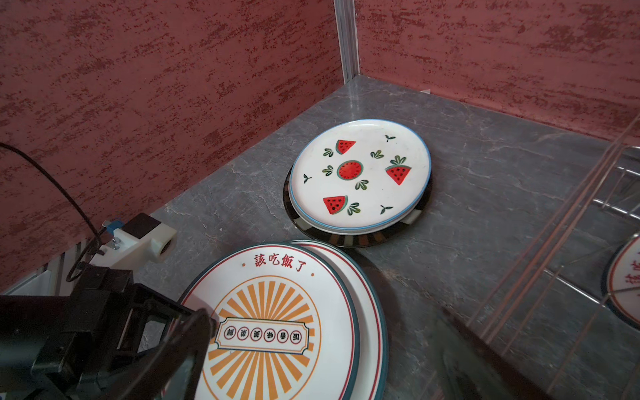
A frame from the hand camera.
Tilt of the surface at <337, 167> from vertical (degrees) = 87
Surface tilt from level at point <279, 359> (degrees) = 7
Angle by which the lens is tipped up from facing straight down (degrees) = 42
